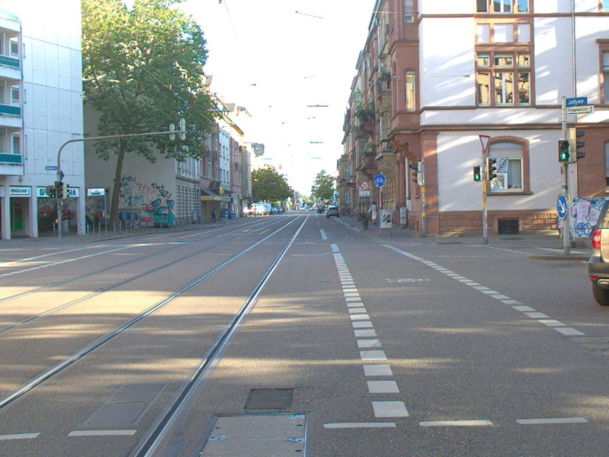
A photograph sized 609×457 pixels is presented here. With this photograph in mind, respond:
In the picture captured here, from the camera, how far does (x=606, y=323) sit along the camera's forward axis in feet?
32.0

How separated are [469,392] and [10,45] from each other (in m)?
49.6

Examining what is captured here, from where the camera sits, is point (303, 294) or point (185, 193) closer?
point (303, 294)

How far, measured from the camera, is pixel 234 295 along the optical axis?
47.0ft

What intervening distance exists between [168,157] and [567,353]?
59.5m

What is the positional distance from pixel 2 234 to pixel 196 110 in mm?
18077

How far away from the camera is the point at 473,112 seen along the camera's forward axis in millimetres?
36071

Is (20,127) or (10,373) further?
(20,127)

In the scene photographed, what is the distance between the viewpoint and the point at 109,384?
23.6 ft

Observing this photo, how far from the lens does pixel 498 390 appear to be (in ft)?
21.3

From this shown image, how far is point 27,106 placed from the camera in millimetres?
52478

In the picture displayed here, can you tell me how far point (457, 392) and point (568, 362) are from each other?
57.8 inches

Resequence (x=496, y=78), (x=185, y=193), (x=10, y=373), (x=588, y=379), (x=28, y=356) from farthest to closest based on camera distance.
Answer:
1. (x=185, y=193)
2. (x=496, y=78)
3. (x=28, y=356)
4. (x=10, y=373)
5. (x=588, y=379)

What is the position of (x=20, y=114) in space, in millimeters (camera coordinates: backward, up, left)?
(-50078, 6624, 17136)

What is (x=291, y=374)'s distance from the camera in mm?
7369

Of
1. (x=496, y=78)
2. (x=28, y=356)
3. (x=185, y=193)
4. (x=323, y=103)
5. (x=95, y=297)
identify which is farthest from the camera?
(x=185, y=193)

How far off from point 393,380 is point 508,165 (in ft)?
103

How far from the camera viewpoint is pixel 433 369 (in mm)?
7305

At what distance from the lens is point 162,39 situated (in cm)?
6584

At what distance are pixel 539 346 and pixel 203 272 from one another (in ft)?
40.5

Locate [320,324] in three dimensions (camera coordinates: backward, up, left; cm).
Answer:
(-1024, -117, -22)

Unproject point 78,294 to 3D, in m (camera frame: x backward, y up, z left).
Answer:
(-15.57, -1.19, 4.26)

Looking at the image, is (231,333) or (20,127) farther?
(20,127)
